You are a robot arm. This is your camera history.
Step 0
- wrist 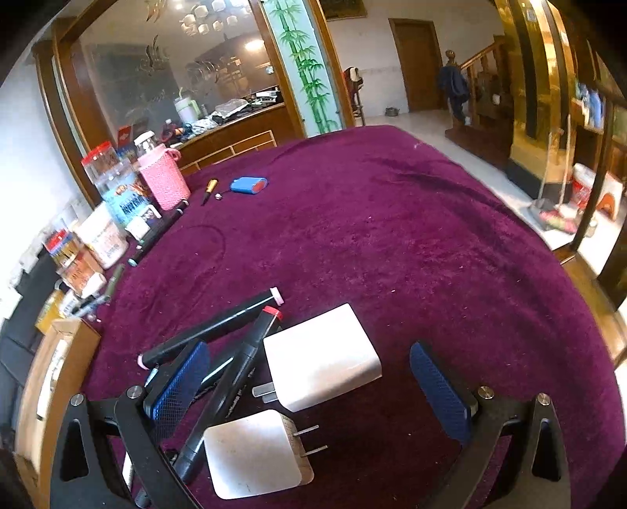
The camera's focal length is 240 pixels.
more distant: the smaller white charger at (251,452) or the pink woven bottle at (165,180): The pink woven bottle
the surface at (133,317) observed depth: 232 millimetres
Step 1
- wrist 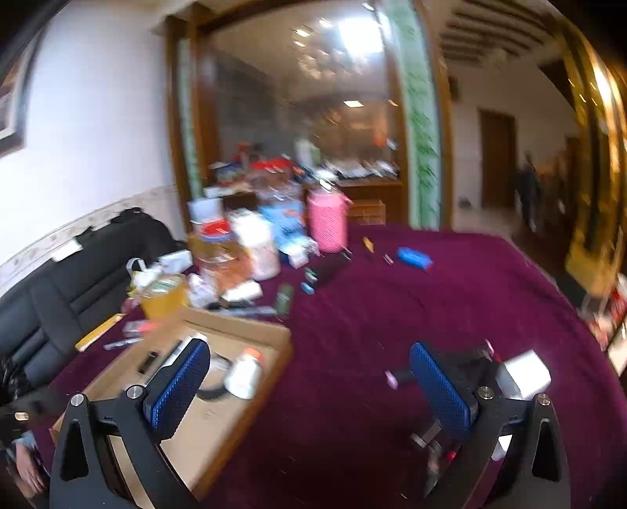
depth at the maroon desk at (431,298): 359 millimetres
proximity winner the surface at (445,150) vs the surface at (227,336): The surface at (227,336)
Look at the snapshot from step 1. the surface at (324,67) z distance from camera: 1027 millimetres
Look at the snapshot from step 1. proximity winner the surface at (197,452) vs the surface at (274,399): The surface at (197,452)
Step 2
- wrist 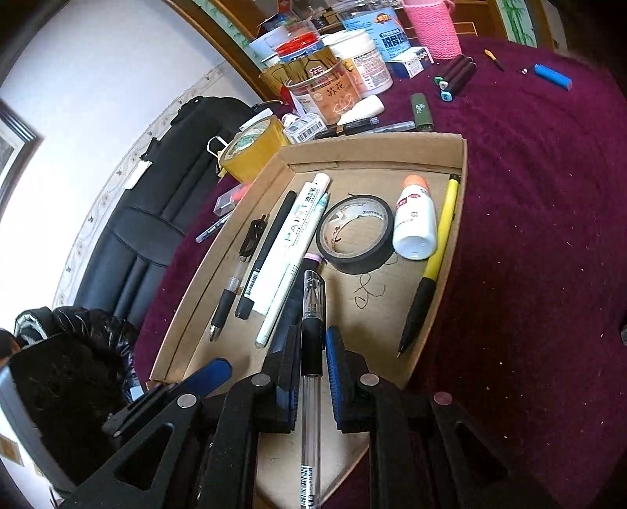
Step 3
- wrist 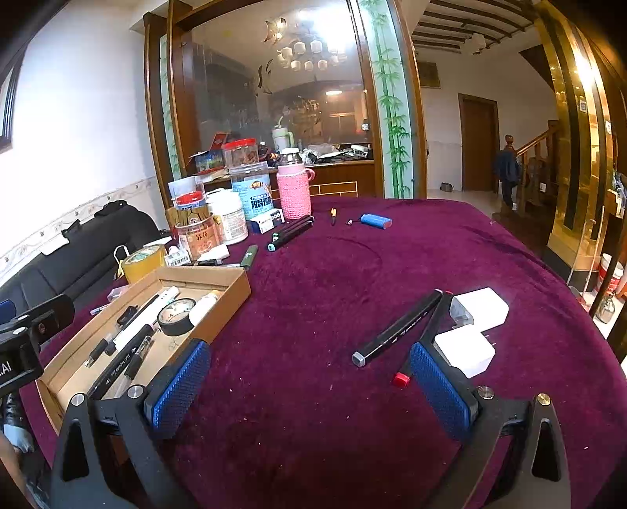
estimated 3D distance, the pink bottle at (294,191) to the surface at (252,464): 553 millimetres
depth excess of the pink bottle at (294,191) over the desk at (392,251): 170 millimetres
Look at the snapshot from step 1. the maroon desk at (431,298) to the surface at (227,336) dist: 323 millimetres
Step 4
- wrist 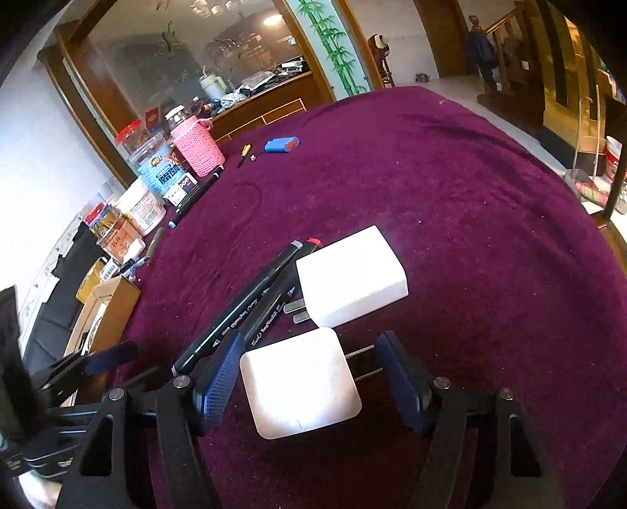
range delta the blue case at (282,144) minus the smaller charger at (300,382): 273 millimetres
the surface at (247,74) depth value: 936 millimetres
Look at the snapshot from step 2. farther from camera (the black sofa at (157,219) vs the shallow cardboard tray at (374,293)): The black sofa
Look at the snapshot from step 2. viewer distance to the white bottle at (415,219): 128 millimetres
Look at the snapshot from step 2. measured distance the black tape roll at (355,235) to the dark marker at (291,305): 71 millimetres
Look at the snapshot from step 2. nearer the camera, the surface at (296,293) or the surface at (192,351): The surface at (296,293)
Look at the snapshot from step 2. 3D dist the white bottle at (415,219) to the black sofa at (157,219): 1132 millimetres
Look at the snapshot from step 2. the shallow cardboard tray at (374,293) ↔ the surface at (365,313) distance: 14 millimetres
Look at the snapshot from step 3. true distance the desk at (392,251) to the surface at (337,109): 1184 millimetres
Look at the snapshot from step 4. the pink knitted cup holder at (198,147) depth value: 435 millimetres
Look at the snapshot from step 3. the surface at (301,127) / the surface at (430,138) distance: 3582 millimetres
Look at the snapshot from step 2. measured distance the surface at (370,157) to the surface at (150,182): 1134 millimetres
